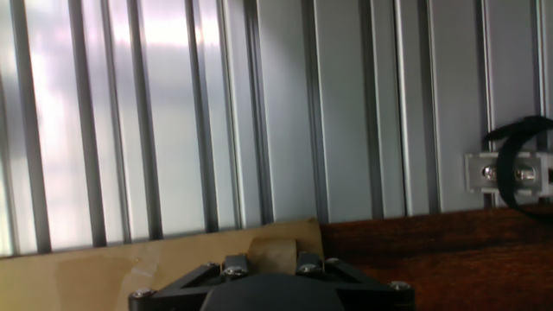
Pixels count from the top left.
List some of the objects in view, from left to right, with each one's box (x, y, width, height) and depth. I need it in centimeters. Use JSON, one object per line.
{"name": "brown cardboard sheet", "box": [0, 219, 322, 92], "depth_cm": 26.8}
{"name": "dark brown wooden board", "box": [321, 208, 232, 102], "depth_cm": 28.0}
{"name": "silver metal bracket", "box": [465, 151, 88, 46], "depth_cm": 24.8}
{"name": "black strap", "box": [484, 116, 69, 107], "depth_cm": 25.5}

